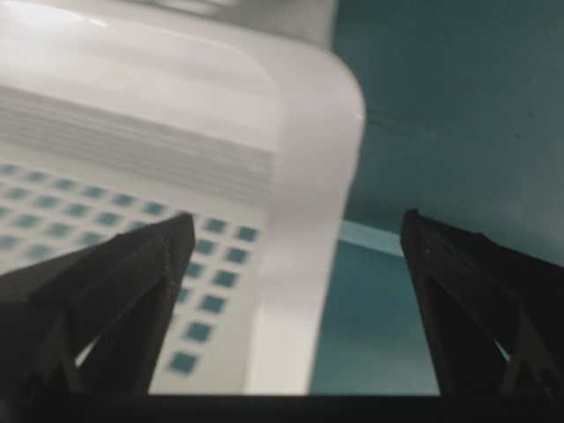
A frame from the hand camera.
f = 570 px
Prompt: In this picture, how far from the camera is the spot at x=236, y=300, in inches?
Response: Approx. 9 in

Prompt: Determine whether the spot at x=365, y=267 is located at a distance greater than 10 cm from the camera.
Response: Yes

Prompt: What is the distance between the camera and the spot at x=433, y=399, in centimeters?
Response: Approx. 8 cm

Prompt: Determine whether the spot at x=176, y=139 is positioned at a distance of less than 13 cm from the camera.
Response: No

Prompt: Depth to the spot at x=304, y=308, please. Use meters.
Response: Approx. 0.15 m

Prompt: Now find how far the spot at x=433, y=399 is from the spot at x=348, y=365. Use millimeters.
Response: Approx. 248 mm

